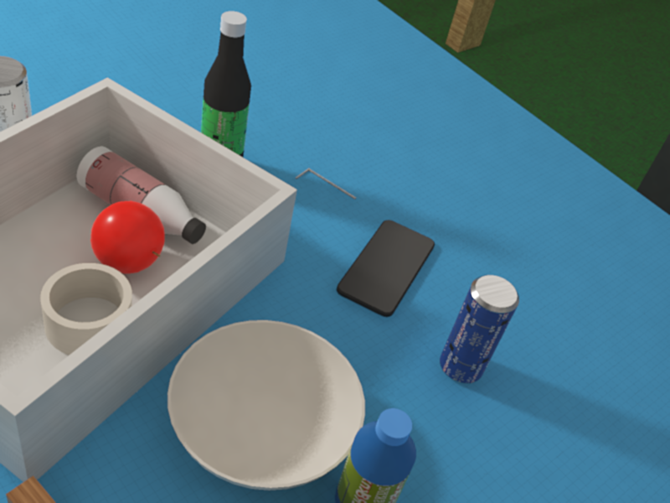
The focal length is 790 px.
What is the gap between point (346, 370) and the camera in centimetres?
83.6

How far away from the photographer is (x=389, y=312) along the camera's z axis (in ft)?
3.16

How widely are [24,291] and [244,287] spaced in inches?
9.69

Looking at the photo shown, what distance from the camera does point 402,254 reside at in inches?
40.81

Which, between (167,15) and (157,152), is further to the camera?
(167,15)

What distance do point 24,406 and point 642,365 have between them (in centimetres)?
71.4

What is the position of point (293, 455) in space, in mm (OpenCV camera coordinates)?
(-42, 207, 807)

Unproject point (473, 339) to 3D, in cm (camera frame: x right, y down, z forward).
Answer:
(15.0, 9.5, 85.8)

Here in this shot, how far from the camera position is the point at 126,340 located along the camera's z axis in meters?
0.76

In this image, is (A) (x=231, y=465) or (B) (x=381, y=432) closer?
(B) (x=381, y=432)

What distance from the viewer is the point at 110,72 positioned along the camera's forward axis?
4.006ft

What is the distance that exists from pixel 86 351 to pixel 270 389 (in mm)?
218

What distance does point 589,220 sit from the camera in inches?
45.94

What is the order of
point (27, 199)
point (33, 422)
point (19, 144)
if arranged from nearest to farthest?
point (33, 422) → point (19, 144) → point (27, 199)

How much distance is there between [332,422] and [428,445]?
0.11 metres

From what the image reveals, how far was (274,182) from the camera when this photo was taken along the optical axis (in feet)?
3.02

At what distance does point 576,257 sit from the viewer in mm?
1104
